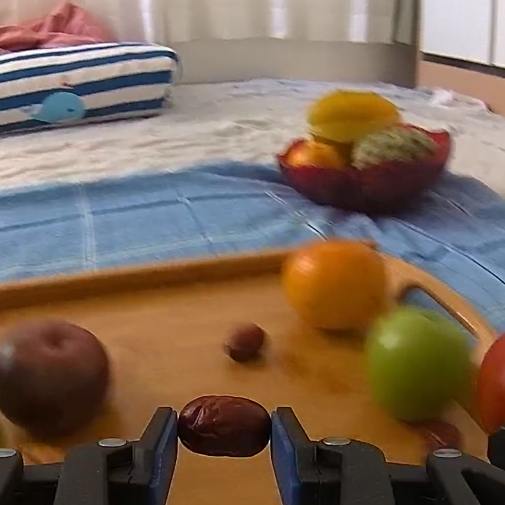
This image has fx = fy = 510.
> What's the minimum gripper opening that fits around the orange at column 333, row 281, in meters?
roughly 0.066 meters
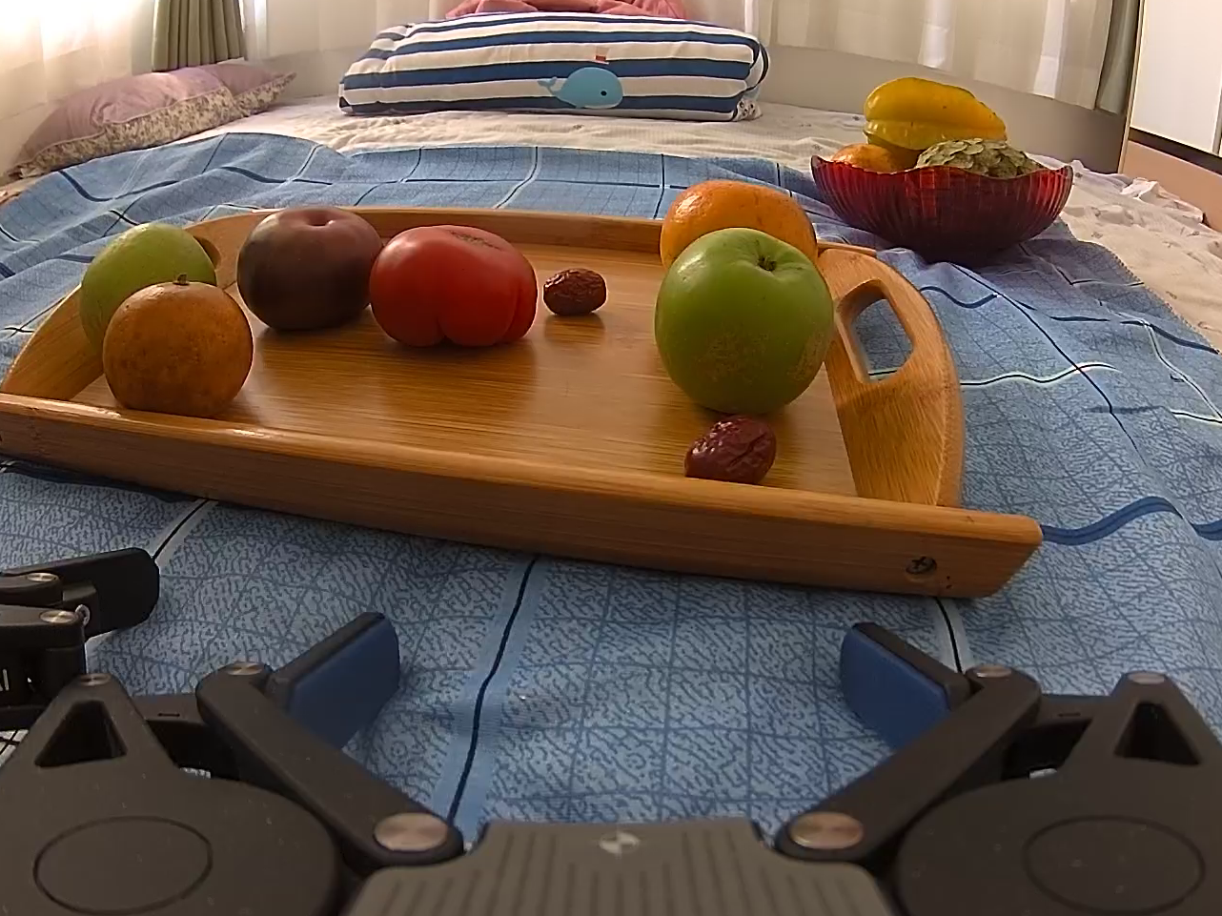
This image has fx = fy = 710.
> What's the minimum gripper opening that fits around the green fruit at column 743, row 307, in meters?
roughly 0.057 meters
